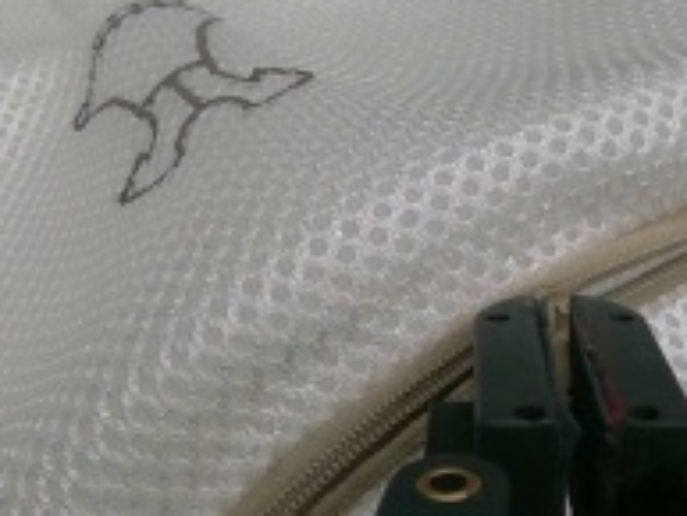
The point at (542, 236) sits 0.117 metres from the camera.
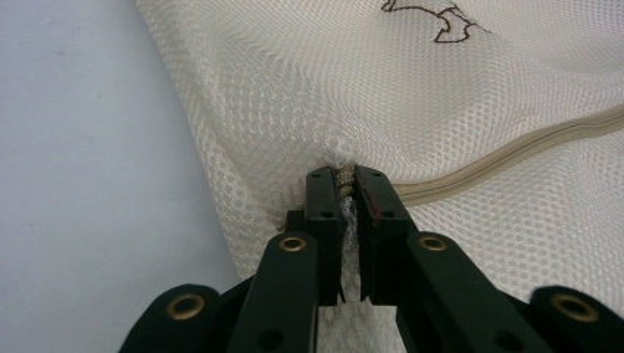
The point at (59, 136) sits 0.143 metres from the camera.
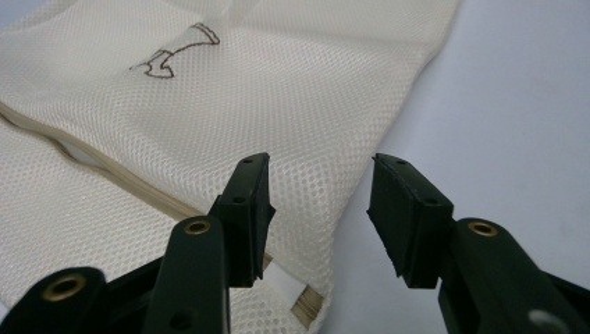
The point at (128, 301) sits 0.063 metres from the camera.
